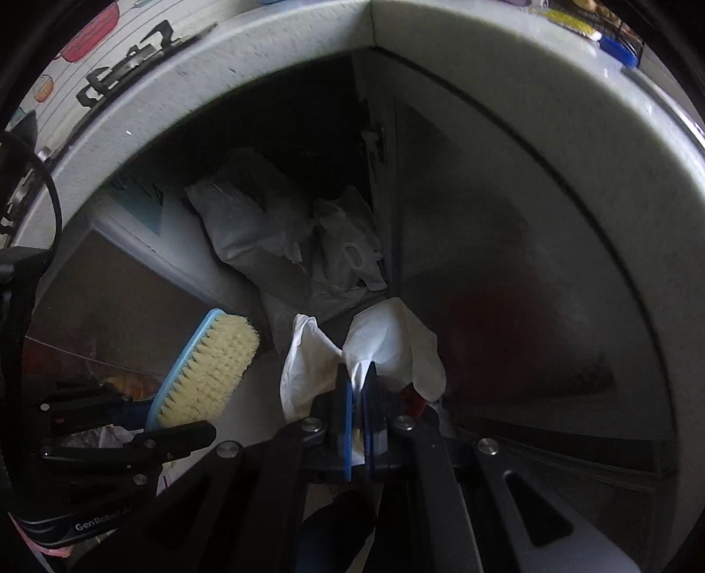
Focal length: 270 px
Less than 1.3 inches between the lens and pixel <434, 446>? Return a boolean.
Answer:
false
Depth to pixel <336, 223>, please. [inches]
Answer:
approx. 21.3 inches
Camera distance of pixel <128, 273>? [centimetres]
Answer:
approx. 27.9 centimetres
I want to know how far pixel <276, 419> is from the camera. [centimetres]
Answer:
approx. 77.5 centimetres
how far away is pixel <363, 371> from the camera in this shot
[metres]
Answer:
approx. 0.114 metres
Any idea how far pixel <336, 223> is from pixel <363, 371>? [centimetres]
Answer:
approx. 46.8 centimetres
